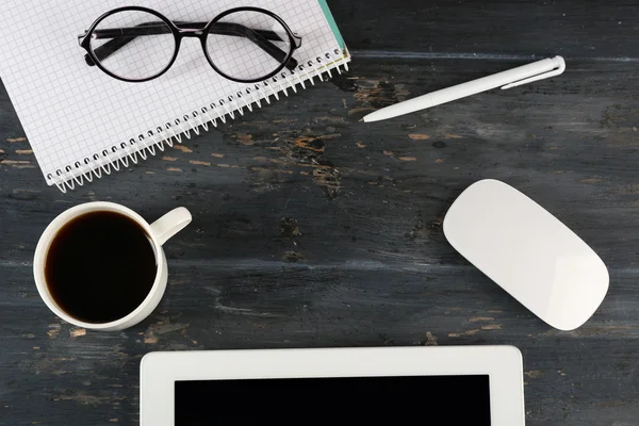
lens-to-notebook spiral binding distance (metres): 0.586
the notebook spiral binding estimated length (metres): 0.201
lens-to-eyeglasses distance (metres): 0.578
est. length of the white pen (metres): 0.133
